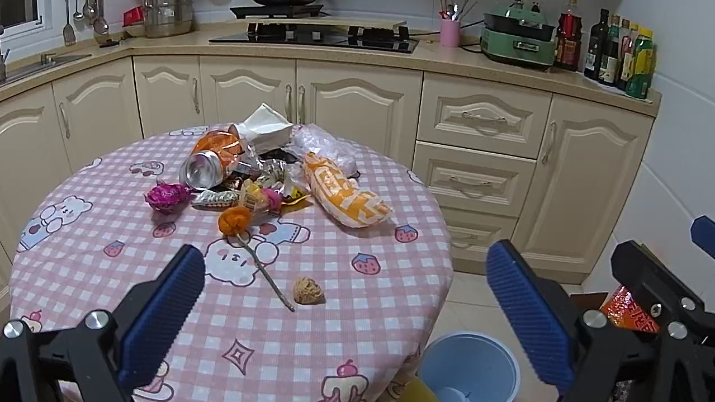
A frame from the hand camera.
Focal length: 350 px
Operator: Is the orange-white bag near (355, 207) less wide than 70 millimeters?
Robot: yes
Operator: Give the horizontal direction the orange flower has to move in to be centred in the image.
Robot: right
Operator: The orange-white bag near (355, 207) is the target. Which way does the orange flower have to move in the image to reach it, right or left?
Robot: right
